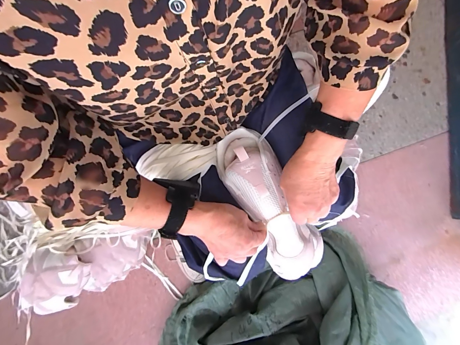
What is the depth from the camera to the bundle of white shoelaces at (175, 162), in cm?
40.5
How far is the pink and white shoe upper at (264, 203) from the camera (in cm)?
41.6
